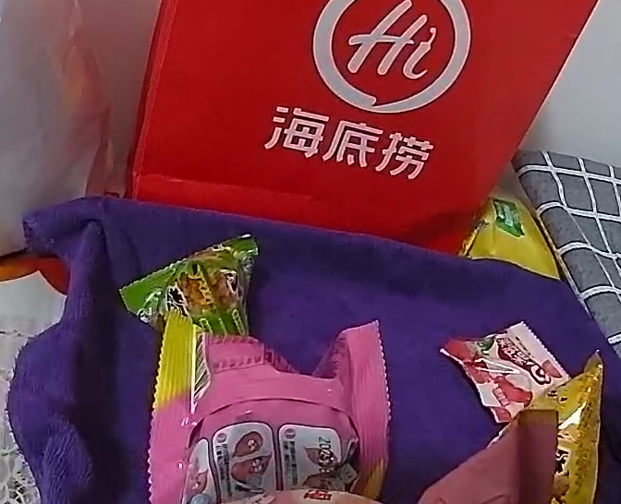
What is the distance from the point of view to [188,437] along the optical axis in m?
0.18

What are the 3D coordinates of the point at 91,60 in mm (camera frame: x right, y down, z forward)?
(-124, -115, 297)

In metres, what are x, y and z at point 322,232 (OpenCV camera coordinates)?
(0.007, -0.012, 0.336)

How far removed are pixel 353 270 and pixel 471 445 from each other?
128 millimetres

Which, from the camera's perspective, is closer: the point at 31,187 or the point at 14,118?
the point at 14,118

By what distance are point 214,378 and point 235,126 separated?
0.518 ft

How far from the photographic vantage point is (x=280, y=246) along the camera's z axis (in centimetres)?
32.9

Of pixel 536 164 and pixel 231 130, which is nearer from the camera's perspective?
pixel 231 130

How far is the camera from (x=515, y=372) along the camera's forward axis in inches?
12.21

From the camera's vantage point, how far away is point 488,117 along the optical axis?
1.069 ft

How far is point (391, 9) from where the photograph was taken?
0.27 meters

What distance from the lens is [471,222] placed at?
384mm

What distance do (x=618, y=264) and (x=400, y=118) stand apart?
253mm

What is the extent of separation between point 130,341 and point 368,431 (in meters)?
0.12

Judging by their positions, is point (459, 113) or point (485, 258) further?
point (485, 258)

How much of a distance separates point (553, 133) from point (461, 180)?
0.21m

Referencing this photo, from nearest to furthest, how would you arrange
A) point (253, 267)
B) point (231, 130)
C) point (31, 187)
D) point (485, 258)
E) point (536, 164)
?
1. point (31, 187)
2. point (231, 130)
3. point (253, 267)
4. point (485, 258)
5. point (536, 164)

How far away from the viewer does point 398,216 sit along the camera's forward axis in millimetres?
355

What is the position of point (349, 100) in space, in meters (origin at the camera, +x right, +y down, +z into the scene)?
(0.020, -0.084, 0.302)

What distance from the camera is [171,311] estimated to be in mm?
228

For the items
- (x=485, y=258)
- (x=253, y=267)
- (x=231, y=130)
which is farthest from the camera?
(x=485, y=258)

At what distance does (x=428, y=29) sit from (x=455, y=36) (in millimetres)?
16

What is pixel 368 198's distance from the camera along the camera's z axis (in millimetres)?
343
